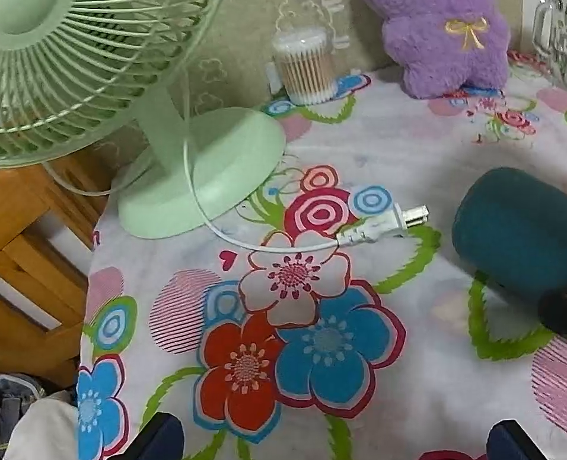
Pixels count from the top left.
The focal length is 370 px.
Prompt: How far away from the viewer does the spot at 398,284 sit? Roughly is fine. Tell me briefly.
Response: Around 20 centimetres.

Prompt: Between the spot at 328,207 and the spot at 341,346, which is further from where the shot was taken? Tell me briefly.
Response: The spot at 328,207.

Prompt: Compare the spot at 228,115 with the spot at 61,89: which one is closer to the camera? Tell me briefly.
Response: The spot at 61,89, by the look of it.

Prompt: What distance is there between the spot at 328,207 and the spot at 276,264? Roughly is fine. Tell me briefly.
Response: It's about 6 centimetres.

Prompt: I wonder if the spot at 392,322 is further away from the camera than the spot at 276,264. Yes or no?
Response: No.

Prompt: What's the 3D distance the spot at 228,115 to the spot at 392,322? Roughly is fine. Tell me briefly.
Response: Around 27 centimetres.

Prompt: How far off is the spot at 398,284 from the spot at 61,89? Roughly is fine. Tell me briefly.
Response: It comes to 22 centimetres.

